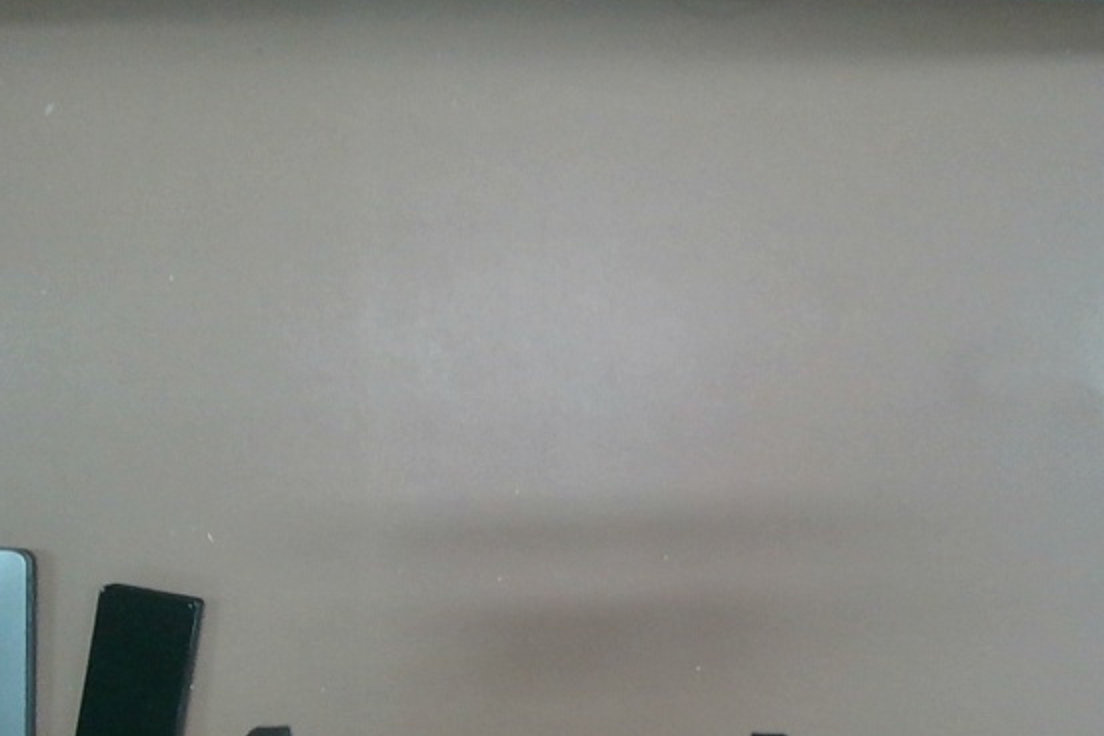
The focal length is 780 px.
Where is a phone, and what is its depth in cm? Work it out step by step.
Position in the image: (133, 691)
Opposite edges: (85, 687), (187, 705)
Size in the image = √((187 − 85)² + (705 − 687)²) = 104 px
Actual size ≈ 7.4 cm
Depth = focal length × actual size ÷ size in the image = 780 × 7.4 ÷ 104 = 55.5 cm
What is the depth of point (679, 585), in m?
0.56
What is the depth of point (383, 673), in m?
0.56
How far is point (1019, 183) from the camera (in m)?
0.55
